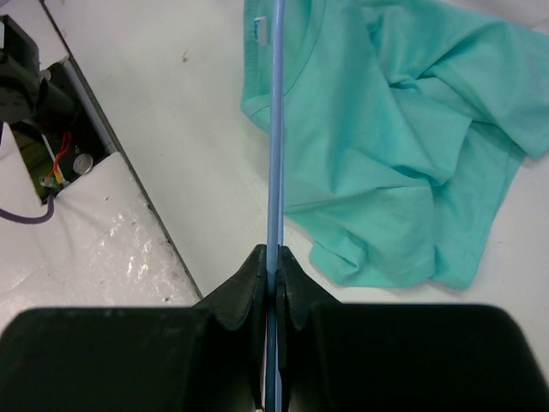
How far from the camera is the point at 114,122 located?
0.471 m

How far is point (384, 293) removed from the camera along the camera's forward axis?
34.3 centimetres

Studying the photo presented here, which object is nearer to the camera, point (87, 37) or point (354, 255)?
point (354, 255)

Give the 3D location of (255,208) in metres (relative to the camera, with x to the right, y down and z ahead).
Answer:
(-0.019, 0.004, 0.396)

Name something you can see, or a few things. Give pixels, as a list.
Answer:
- pale-blue hanger [274, 129]
- white tag [262, 30]

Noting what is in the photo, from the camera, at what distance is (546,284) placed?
317mm

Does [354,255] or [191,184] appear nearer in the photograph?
[354,255]

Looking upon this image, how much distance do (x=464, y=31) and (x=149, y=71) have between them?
0.400 meters

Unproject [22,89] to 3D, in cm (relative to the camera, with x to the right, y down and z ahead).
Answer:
(-27.9, -12.9, 37.5)

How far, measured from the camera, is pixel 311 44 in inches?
13.17

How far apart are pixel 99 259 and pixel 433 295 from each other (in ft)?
1.262

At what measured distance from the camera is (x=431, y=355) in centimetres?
3.0

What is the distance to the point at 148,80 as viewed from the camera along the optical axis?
47.9cm

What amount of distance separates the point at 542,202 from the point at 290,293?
366 millimetres

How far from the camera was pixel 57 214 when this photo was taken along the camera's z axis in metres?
0.449

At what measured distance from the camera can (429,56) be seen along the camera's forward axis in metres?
0.371

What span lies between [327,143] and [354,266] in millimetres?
128

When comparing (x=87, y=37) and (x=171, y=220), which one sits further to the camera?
(x=87, y=37)
